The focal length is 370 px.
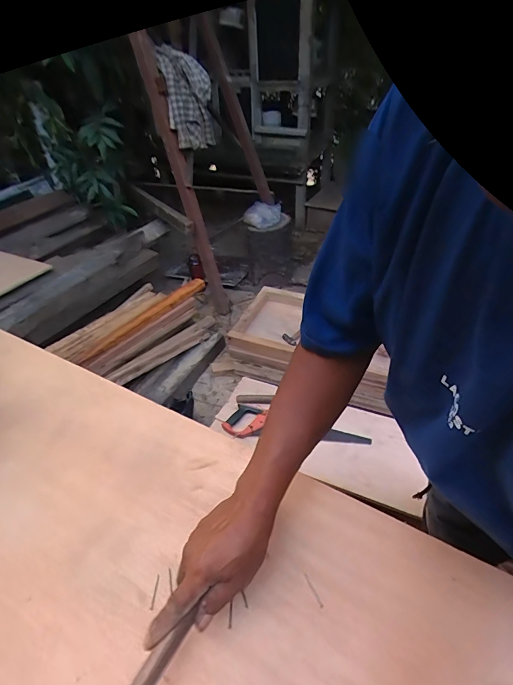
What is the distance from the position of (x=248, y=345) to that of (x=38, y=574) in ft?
3.932

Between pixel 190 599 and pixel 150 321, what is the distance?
138.4 cm

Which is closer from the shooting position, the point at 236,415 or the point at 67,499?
the point at 67,499

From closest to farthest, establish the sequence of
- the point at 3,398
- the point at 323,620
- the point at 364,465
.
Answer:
the point at 323,620
the point at 3,398
the point at 364,465

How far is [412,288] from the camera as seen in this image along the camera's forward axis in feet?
0.887

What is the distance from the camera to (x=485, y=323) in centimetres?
22.0

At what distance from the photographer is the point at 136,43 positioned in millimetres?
1335

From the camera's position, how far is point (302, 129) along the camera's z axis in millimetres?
2301

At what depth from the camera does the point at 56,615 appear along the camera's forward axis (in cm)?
44.7

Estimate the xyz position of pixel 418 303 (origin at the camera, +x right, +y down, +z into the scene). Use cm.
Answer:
(11.6, -2.8, 26.7)

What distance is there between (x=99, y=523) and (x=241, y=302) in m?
1.779

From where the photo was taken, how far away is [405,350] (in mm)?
302

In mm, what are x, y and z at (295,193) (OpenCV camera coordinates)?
(260, -1001, 2499)

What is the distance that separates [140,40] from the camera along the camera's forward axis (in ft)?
4.524

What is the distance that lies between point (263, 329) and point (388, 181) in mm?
1429

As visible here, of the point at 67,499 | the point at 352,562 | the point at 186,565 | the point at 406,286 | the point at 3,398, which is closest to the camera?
the point at 406,286

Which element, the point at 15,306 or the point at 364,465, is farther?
the point at 15,306

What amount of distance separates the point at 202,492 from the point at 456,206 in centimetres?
49.1

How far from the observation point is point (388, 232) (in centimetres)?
28.6

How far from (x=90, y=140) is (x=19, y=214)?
1.875 feet

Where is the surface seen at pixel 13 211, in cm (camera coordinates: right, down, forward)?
(-125.4, -67.7, 192.1)

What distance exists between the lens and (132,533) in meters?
0.515
